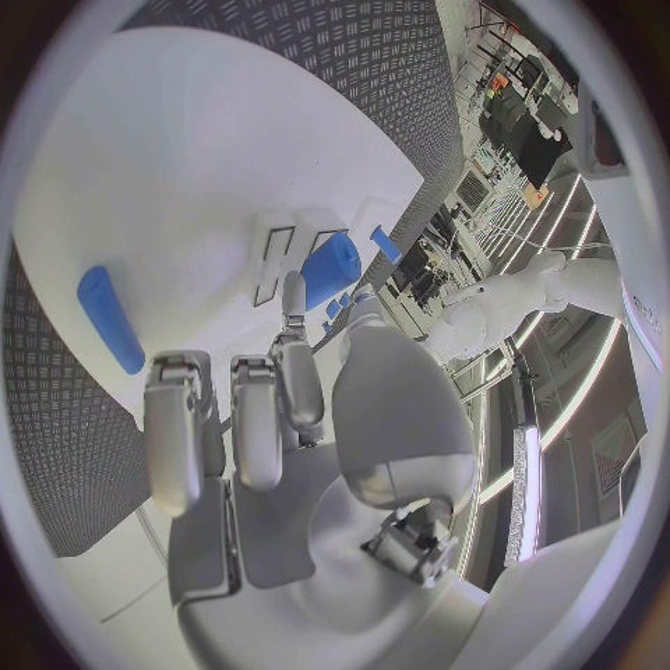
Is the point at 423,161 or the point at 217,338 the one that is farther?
the point at 423,161

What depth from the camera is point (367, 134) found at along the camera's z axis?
0.347ft

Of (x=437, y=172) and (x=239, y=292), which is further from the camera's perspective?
(x=437, y=172)

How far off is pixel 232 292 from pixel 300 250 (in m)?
0.05

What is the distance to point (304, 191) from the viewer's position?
0.352 feet

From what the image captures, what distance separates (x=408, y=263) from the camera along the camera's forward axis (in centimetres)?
173.9

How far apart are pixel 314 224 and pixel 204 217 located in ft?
0.23

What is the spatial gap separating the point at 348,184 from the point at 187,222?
118 mm

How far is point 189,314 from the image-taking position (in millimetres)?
99

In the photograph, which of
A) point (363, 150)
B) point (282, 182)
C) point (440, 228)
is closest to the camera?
point (282, 182)

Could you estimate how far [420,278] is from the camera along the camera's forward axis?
1.74 meters

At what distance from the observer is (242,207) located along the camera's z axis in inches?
3.24

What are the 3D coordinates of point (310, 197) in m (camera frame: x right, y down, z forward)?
(-0.012, -0.074, 0.114)

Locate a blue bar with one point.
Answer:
[110, 318]

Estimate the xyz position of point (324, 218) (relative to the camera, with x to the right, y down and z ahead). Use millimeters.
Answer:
(-3, -69, 131)

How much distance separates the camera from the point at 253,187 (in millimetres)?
79

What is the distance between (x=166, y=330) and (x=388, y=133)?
0.20m

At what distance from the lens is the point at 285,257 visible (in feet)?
0.40
